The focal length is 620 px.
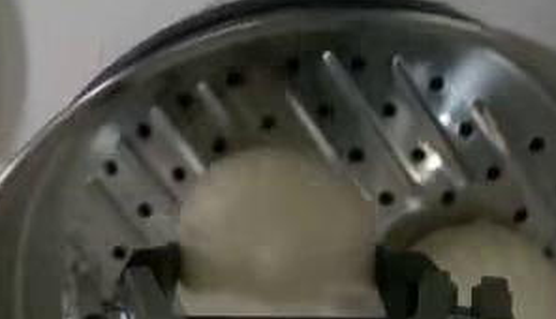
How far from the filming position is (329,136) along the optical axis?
0.893 feet

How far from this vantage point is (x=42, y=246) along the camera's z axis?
276 mm

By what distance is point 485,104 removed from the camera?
0.270 metres

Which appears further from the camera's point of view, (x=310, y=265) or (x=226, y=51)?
(x=226, y=51)

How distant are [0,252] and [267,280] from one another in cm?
10.6

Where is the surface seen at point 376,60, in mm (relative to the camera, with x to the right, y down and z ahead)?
(41, -41, 261)

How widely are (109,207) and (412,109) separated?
0.141 meters

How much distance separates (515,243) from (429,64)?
84mm

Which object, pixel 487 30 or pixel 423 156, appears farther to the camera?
pixel 423 156

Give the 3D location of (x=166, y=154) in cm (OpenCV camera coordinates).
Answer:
(-5.0, -0.2, 27.4)

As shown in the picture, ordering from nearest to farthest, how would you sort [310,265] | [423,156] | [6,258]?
[310,265] < [6,258] < [423,156]

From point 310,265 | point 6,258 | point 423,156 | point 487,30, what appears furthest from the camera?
point 423,156

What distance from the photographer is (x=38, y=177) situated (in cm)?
24.5

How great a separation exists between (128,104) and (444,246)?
5.79 inches

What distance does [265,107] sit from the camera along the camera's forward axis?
10.51 inches

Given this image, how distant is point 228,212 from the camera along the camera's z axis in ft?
0.717

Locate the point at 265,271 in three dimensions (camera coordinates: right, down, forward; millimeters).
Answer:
(-5, 38, 218)

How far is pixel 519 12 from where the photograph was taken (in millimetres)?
407

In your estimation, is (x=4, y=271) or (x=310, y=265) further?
(x=4, y=271)

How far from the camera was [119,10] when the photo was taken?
0.389 metres

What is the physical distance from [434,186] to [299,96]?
0.074 meters

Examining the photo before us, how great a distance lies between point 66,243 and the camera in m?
0.286

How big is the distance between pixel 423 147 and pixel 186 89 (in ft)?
0.347
